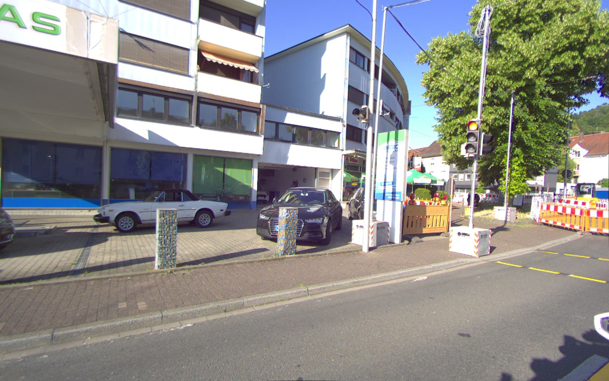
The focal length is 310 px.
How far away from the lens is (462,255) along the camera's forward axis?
24.2ft

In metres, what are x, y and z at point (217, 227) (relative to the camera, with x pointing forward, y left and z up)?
(10.31, 2.96, -1.09)

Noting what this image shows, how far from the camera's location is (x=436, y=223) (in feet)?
34.9

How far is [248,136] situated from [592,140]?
9013 centimetres

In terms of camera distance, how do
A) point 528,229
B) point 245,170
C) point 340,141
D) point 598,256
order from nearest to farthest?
point 598,256, point 528,229, point 245,170, point 340,141

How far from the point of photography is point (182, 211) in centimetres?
1020

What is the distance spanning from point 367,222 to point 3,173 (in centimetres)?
1467

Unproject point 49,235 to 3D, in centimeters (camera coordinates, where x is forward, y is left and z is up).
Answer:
(816, 673, -107)

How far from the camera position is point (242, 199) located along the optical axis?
59.0 ft

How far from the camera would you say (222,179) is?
17.4 m

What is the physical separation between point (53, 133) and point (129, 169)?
3166 mm

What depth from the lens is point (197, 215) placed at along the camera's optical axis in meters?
10.5

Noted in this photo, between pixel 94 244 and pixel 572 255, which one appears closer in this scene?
pixel 94 244

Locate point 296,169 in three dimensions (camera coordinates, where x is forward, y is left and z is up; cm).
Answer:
(2451, 84, 177)

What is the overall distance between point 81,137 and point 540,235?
62.2ft

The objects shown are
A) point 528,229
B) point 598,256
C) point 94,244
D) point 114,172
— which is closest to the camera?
point 94,244

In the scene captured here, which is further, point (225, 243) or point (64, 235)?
point (64, 235)

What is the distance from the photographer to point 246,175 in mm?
18158

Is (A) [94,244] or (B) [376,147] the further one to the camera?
(B) [376,147]

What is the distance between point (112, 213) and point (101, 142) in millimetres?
6910

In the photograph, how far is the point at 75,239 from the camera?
7.68 meters

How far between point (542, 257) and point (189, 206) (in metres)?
10.1

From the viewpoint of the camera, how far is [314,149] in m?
20.5
